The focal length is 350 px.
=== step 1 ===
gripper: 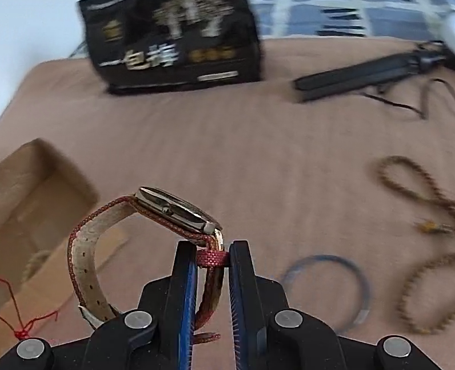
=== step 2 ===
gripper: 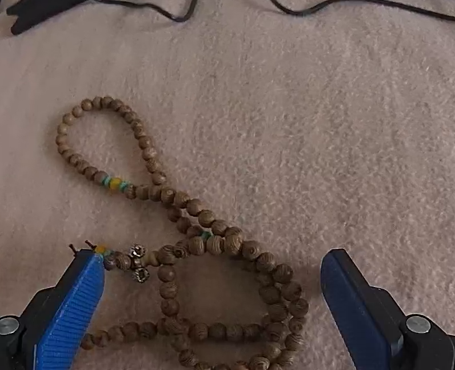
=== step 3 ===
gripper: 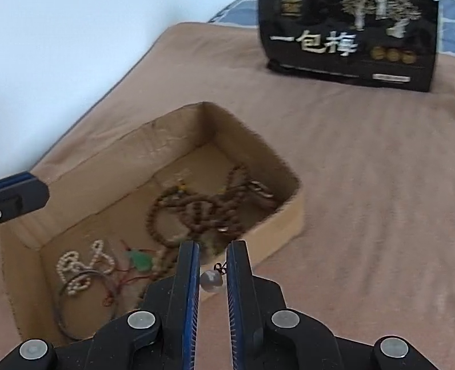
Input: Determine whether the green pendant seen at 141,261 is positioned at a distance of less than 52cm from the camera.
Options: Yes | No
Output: Yes
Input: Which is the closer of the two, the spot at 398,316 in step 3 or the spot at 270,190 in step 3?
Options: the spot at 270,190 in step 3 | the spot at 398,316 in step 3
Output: the spot at 398,316 in step 3
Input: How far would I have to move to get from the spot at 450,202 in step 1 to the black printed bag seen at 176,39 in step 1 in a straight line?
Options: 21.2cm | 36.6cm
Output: 36.6cm
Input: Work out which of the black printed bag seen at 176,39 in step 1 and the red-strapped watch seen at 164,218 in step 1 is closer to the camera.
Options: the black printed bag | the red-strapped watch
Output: the red-strapped watch
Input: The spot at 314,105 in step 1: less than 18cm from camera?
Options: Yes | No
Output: No
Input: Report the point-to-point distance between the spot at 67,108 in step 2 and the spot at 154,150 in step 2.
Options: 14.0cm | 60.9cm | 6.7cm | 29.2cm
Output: 6.7cm
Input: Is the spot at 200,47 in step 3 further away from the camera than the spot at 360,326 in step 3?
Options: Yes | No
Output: Yes
